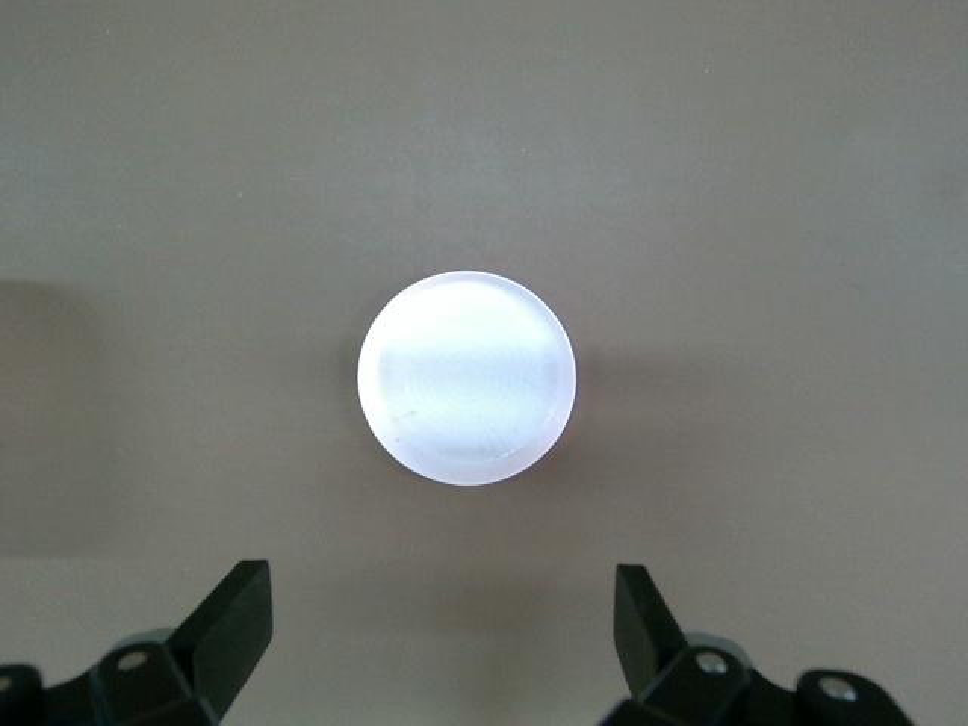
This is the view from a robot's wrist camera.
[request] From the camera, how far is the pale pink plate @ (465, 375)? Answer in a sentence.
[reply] The range from the camera to the pale pink plate @ (465, 375) is 51.0 cm.
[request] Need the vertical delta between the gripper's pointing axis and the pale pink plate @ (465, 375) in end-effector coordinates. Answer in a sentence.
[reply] In the tool frame, the up-or-down offset from the tool line to the pale pink plate @ (465, 375) is 1.0 cm up.
